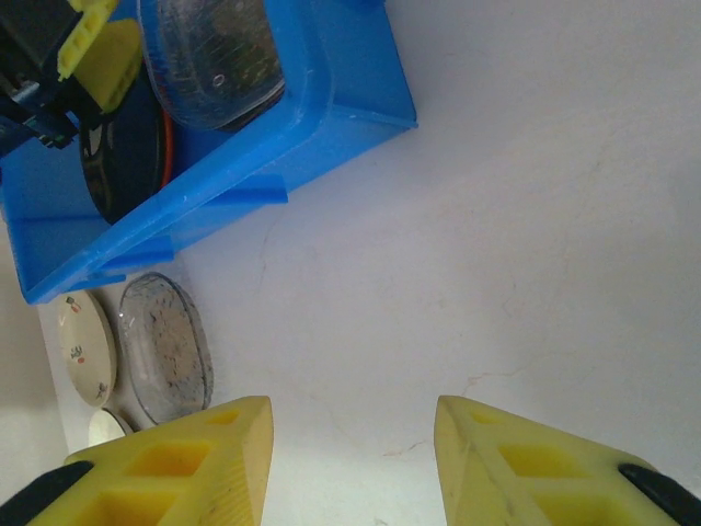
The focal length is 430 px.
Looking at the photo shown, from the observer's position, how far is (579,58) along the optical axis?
171mm

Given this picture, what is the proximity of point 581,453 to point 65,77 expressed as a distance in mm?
292

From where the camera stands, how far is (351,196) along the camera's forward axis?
9.93 inches

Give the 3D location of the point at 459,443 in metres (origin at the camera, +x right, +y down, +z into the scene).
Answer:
(0.019, 0.032, 0.075)

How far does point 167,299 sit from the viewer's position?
1.321ft

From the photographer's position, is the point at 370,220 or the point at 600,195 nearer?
the point at 600,195

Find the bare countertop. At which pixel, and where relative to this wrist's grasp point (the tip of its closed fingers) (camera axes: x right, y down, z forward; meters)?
(526,219), offset (0.079, -0.053, 0.099)

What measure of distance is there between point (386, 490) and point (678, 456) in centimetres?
15.8

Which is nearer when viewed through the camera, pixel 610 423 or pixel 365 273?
pixel 610 423

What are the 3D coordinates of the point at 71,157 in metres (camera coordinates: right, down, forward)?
(-0.263, -0.101, 0.405)

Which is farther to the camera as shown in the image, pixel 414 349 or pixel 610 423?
pixel 414 349

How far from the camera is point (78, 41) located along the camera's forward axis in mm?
232

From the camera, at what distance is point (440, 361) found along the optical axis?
9.05 inches

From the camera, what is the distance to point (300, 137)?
15.2cm

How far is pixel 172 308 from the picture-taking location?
39.7 centimetres

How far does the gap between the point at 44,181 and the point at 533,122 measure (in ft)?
1.33

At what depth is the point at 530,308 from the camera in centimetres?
19.7

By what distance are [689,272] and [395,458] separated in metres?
0.18

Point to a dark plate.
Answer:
(126, 164)
